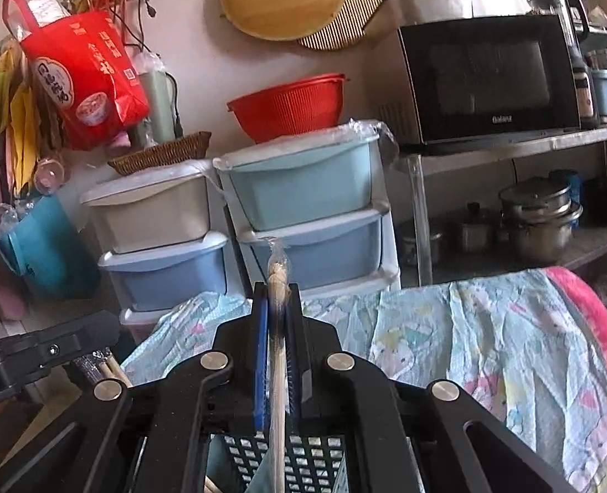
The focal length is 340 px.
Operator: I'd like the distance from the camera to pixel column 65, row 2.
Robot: It's roughly 74.5 centimetres from the lens.
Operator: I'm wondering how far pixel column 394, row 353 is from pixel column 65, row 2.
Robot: About 142.0 centimetres apart.
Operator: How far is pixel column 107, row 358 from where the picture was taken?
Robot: Around 14.4 centimetres.
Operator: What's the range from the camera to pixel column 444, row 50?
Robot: Around 56.1 centimetres.
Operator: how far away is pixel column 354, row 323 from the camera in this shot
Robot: Pixel column 354, row 323 sits about 53.5 centimetres away.
